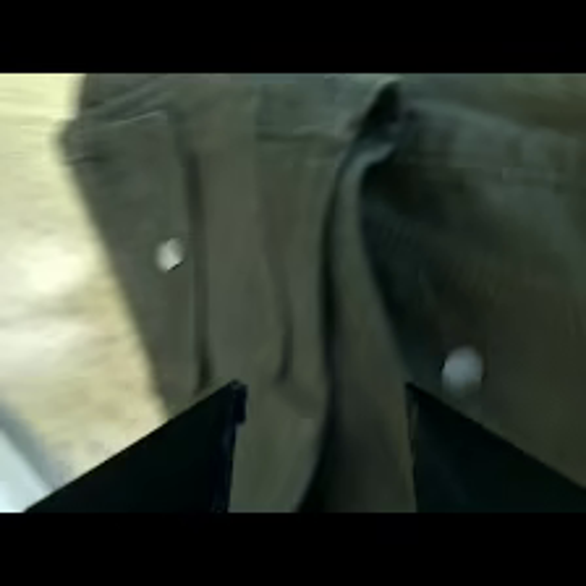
Question: Do you think the surface at (x=414, y=409) or the surface at (x=147, y=480) is closer to the camera?
Answer: the surface at (x=147, y=480)

Question: Length of the straight line joining the surface at (x=223, y=419) and the surface at (x=126, y=461)? [m] No need to be exact.
Answer: 0.03 m

Question: Which is farther from the spot the photo was taken from, the surface at (x=223, y=419) or the surface at (x=126, y=461)?
Answer: the surface at (x=223, y=419)

Question: How far is it from the surface at (x=443, y=422) over to the surface at (x=147, y=480)? [m] No need to be exact.
Answer: 0.07 m

